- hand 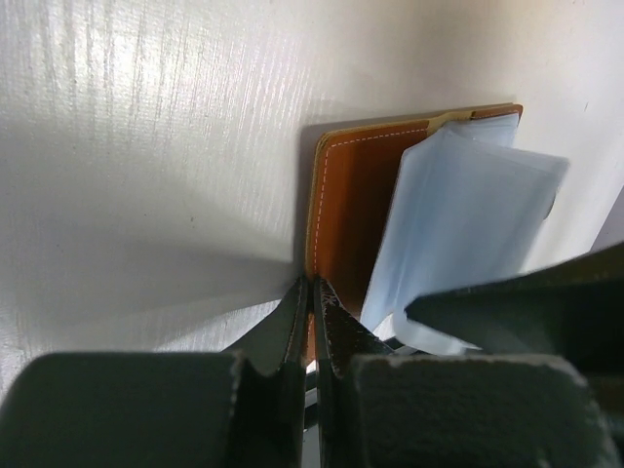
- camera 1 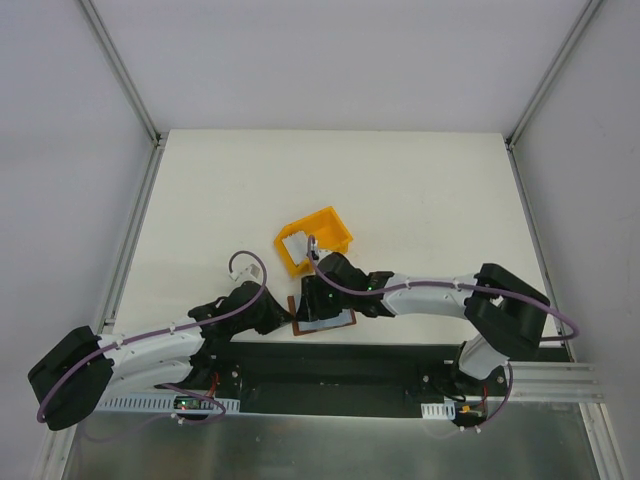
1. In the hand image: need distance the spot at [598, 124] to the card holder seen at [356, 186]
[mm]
283 mm
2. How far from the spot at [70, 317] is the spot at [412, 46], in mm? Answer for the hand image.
138 mm
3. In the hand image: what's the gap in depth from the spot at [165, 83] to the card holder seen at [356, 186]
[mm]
57 mm
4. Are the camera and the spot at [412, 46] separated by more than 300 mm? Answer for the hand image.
no
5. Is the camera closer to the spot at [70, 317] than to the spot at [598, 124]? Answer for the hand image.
yes
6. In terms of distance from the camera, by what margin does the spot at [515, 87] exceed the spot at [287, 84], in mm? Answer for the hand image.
87 mm
